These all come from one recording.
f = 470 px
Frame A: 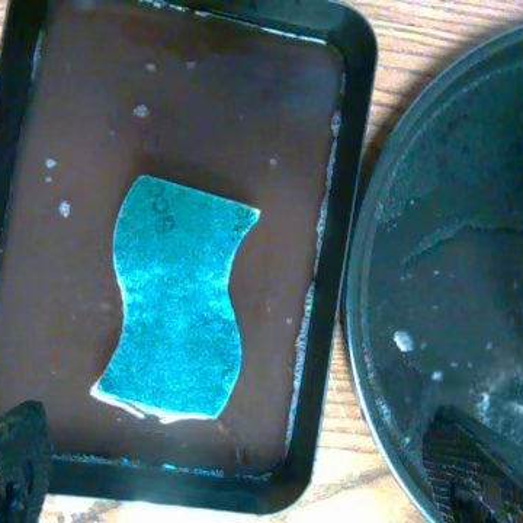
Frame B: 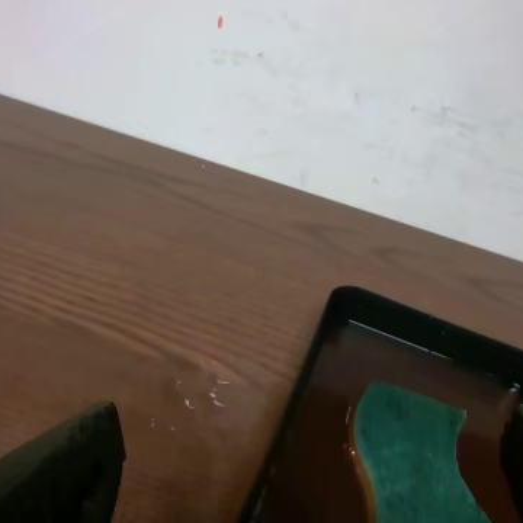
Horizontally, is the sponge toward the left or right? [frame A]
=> left
